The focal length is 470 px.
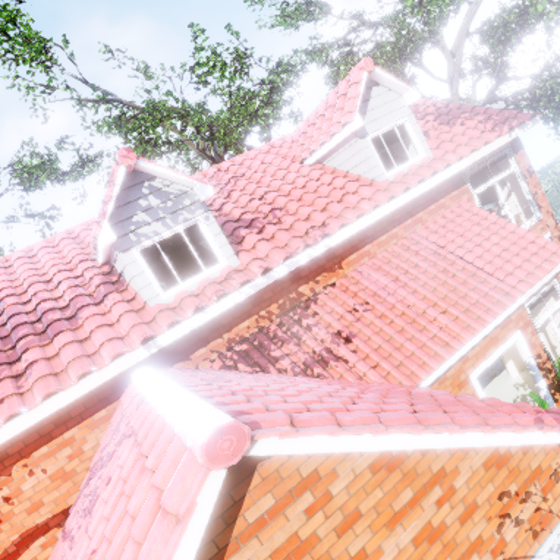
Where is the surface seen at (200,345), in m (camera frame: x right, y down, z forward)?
(-1.49, 1.28, 9.46)

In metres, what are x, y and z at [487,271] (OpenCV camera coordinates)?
(4.73, -0.19, 10.10)

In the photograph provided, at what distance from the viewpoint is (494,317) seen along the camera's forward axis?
9028 mm

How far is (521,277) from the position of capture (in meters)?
9.78

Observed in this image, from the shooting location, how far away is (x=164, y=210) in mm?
9499

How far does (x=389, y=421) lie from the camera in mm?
3734

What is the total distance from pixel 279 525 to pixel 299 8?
25564 millimetres

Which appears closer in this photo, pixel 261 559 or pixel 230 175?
pixel 261 559

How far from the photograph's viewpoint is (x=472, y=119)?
13.5 metres

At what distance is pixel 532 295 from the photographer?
9.90 m

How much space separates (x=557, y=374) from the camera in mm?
9414

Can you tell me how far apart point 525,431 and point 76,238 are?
1191 cm

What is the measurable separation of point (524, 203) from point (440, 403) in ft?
36.8

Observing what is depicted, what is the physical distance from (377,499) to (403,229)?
8516 millimetres

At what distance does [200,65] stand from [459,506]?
18.3 meters

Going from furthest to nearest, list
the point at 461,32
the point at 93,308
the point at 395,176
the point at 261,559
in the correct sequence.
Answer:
the point at 461,32
the point at 395,176
the point at 93,308
the point at 261,559

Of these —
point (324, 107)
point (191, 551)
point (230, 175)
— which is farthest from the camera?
point (230, 175)

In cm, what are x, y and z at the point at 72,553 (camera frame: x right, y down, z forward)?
(-251, 338, 617)

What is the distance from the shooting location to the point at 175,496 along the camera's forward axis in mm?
3166

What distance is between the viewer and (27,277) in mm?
11441

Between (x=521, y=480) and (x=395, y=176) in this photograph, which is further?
(x=395, y=176)

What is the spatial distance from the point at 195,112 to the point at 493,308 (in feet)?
51.9
